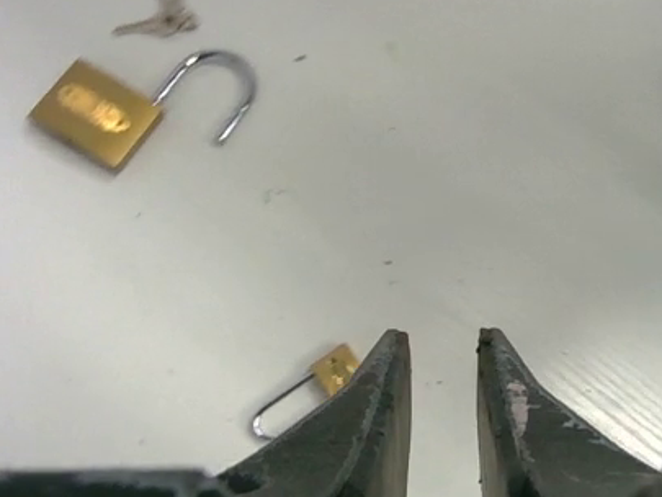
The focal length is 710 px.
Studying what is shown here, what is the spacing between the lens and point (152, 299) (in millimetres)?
460

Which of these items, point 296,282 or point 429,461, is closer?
point 429,461

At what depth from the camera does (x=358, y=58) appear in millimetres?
500

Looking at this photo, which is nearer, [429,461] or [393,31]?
[429,461]

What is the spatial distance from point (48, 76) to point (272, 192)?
170 millimetres

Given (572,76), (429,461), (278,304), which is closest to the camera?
(429,461)

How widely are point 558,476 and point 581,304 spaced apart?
396 millimetres

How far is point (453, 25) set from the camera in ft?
1.655

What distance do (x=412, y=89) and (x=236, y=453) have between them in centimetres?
26.5

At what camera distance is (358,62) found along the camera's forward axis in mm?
499

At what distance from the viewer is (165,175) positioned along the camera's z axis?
482 millimetres

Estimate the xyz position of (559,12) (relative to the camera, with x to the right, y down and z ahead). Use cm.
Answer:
(16.9, -17.6, 50.4)

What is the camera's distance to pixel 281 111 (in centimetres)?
49.1

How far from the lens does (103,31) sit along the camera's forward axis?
1.685 feet

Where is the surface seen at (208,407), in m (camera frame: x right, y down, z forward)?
(-0.071, 0.095, 0.440)

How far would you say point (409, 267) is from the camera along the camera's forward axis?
45.7 cm

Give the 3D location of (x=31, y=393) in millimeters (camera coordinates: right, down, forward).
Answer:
(-172, 85, 448)

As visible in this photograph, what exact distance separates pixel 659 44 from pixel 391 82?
0.667 ft

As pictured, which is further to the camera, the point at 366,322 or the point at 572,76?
the point at 572,76

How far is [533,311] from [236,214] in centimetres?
20.2

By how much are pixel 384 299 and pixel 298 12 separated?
0.216 m

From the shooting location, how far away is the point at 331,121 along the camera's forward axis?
48.8cm

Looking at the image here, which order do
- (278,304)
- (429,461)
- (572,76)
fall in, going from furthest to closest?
1. (572,76)
2. (278,304)
3. (429,461)
